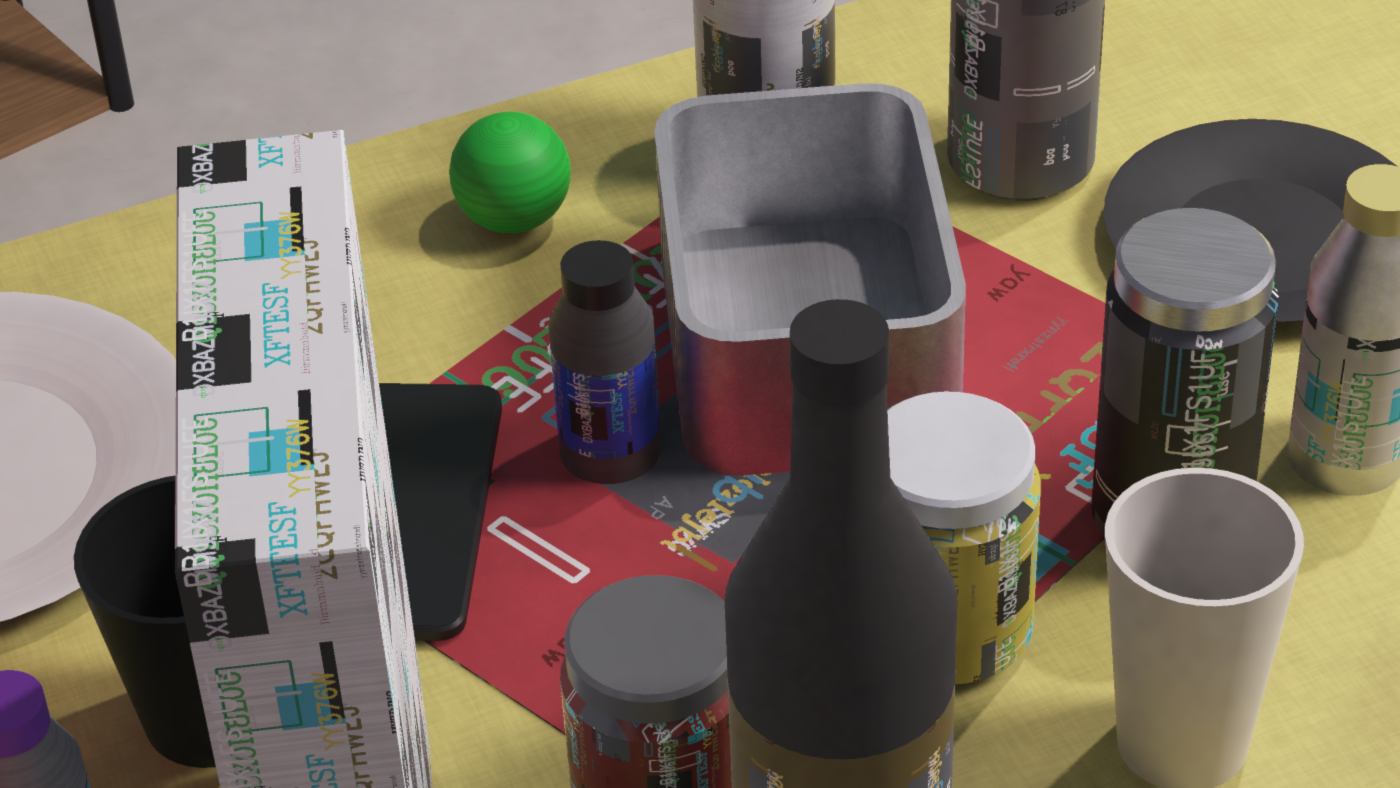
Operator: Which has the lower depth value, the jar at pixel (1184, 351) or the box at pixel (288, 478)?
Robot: box
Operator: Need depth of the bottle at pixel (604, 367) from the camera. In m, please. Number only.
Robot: 1.27
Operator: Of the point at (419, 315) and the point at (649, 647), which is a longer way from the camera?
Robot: point at (419, 315)
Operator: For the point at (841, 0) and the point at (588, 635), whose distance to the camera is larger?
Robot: point at (841, 0)
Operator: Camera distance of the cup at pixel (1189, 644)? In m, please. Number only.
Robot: 1.11
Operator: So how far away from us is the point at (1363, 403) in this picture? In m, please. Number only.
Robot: 1.26
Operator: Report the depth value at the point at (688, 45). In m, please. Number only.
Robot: 2.61
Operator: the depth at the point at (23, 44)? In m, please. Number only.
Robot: 2.62
